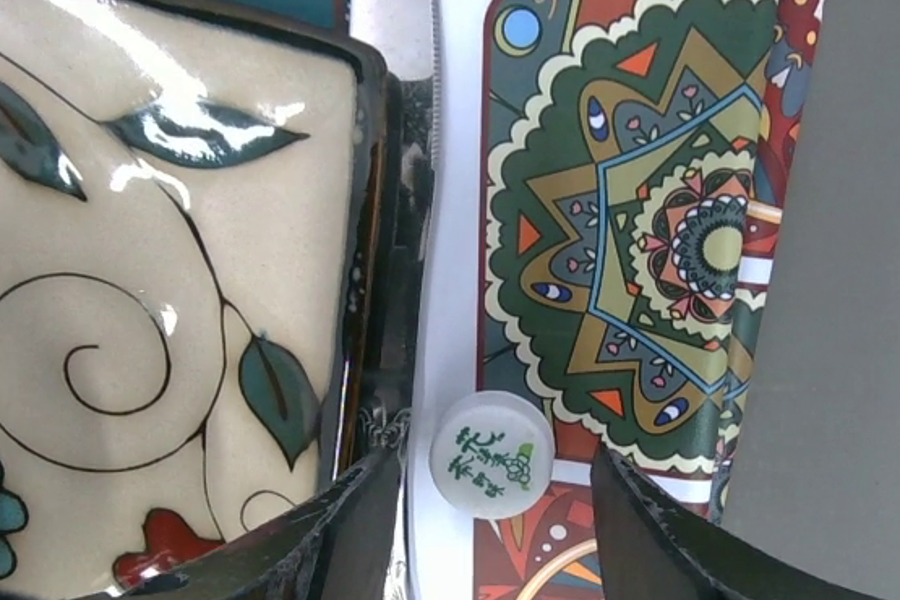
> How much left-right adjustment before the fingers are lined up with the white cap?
0.1 centimeters to the left
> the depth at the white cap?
approximately 14.9 centimeters
